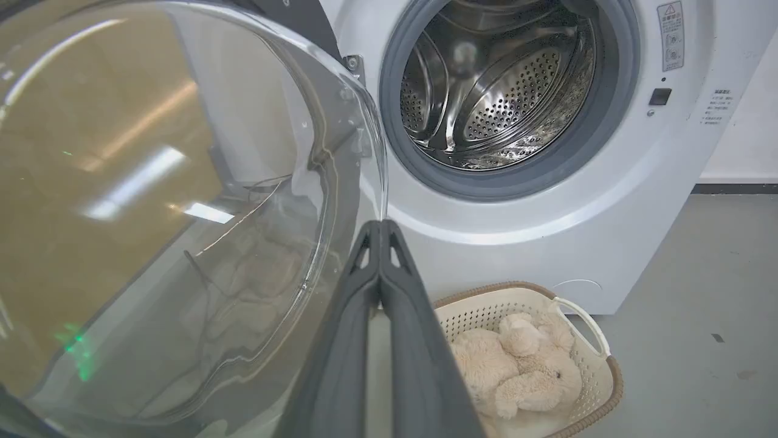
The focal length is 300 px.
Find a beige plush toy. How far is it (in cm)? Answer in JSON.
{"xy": [544, 388], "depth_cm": 43.0}
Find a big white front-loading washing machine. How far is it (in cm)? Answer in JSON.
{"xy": [538, 189], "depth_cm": 47.4}
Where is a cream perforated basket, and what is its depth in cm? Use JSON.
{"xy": [476, 308], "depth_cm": 55.5}
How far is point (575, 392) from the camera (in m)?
0.442
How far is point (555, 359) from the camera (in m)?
0.459
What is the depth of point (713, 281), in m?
0.703
